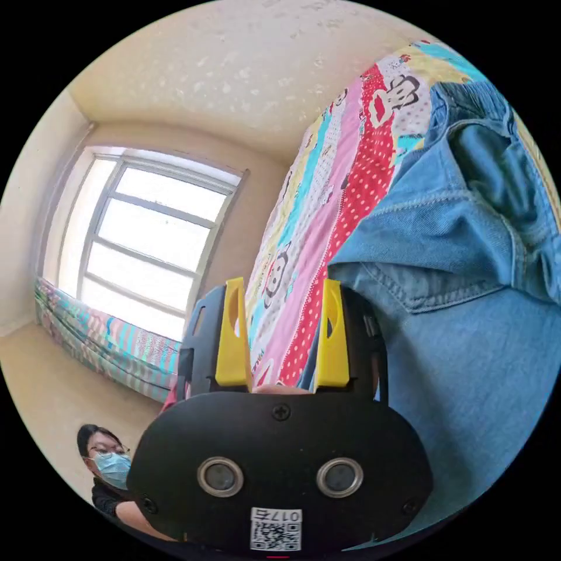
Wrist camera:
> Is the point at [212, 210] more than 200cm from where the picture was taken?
No.
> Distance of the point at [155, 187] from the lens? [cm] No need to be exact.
121cm.
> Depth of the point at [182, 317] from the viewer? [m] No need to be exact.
1.40m.
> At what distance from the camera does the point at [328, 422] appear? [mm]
41mm.
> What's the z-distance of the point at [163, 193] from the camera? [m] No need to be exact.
1.25m.
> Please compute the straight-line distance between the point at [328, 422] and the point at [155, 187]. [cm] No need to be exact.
205cm.
